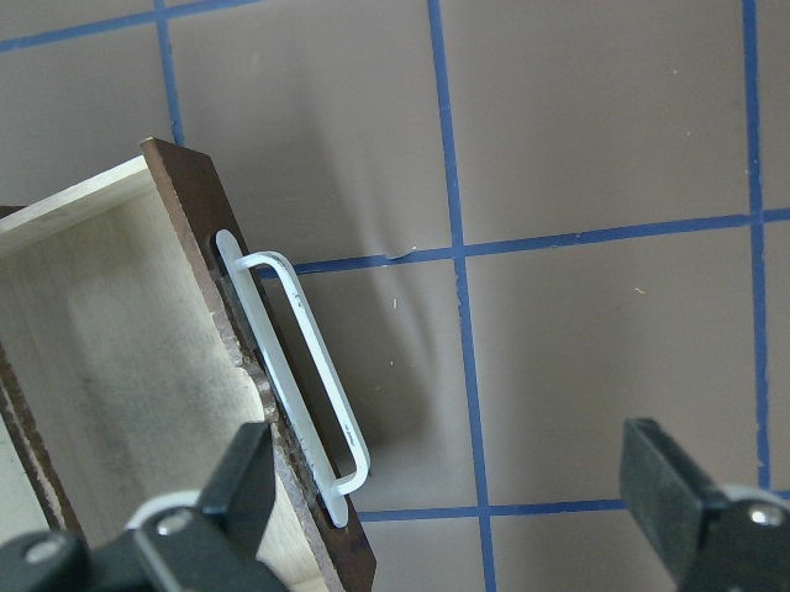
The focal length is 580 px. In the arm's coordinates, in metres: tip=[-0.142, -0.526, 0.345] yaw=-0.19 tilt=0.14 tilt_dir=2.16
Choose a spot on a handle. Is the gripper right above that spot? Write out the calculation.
Handle: at (333, 487)
Spot straight below the gripper: (466, 295)
Gap right in the image ~ -0.081 m
Gap up in the image ~ -0.105 m
Image right, in the arm's axes = (cos(yaw), sin(yaw)) = (cos(-0.19), sin(-0.19)) = (0.982, -0.189)
Image up, in the arm's axes = (-sin(yaw), cos(yaw)) = (0.189, 0.982)
Move = gap right * image right + gap up * image up = -0.081 * (0.982, -0.189) + (-0.105) * (0.189, 0.982) = (-0.099, -0.088) m
Goal = tip + move = (-0.142, -0.526) + (-0.099, -0.088) = (-0.241, -0.614) m
Distance to move = sqrt((-0.099)**2 + (-0.088)**2) = 0.132 m
Lined up (within 0.02 m)? 0.132 >= 0.02, so no
